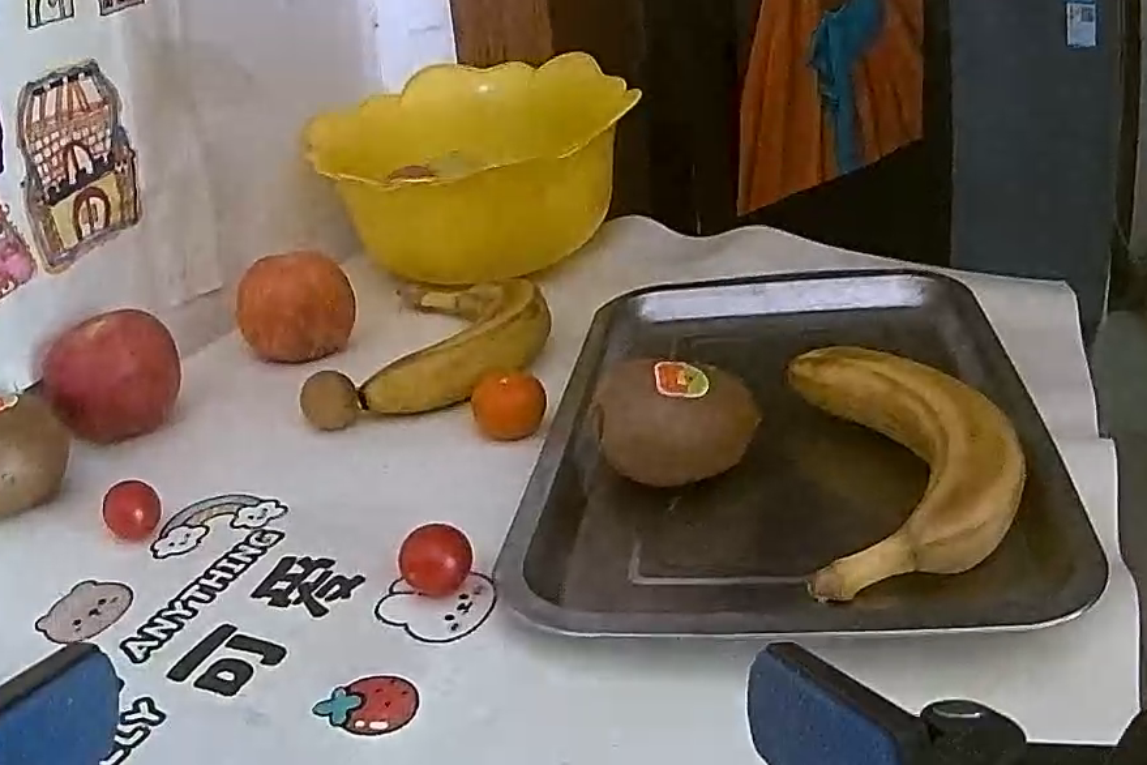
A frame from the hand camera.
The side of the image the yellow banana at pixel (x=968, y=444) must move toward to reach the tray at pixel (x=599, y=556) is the left.
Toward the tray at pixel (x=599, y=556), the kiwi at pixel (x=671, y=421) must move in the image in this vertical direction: down.
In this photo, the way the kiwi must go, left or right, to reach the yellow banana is right.
